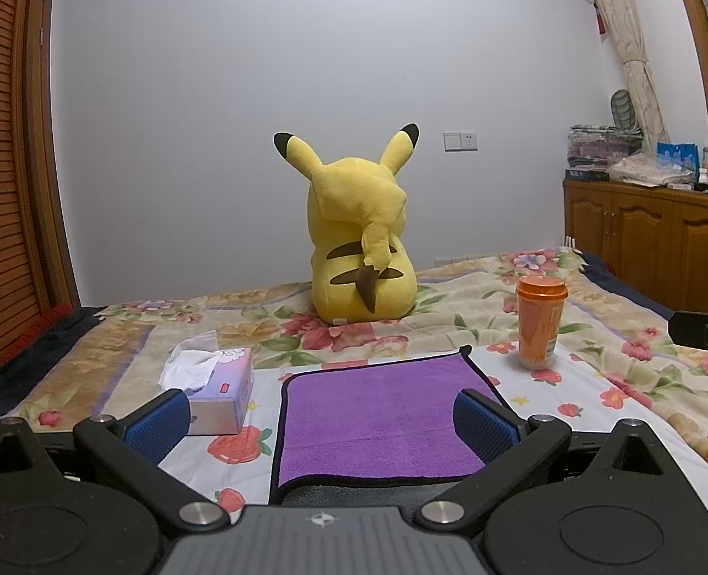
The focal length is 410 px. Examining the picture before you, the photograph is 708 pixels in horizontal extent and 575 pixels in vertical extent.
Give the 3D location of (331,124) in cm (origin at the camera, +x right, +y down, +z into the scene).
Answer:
(-9.3, -73.3, 173.8)

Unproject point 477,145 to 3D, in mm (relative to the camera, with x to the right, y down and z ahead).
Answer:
(605, -683, 1838)

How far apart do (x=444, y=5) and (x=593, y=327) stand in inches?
67.67

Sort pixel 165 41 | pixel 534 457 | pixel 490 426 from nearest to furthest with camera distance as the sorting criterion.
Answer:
1. pixel 534 457
2. pixel 490 426
3. pixel 165 41

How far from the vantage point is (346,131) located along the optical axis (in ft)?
5.759

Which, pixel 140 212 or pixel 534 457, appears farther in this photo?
pixel 140 212

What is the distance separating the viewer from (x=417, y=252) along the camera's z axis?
1950mm

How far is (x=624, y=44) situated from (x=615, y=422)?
6.273 feet

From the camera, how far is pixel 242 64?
1606 millimetres

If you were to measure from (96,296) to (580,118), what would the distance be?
8.875 feet

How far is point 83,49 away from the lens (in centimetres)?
144.0

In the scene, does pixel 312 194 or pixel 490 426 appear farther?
pixel 312 194

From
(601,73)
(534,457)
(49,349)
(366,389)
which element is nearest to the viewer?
(534,457)

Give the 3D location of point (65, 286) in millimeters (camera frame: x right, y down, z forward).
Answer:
(-1376, -13, 1612)

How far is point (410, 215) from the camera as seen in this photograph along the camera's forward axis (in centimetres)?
189.6

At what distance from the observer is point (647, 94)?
1.396 metres

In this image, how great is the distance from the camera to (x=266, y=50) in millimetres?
1603

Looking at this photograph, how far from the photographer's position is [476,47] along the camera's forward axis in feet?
5.593

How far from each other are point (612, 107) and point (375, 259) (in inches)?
77.56

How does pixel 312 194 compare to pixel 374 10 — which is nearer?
pixel 312 194

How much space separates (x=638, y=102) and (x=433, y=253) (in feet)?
4.321

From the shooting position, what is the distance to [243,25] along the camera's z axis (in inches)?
61.11

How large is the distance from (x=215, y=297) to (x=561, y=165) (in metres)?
1.810
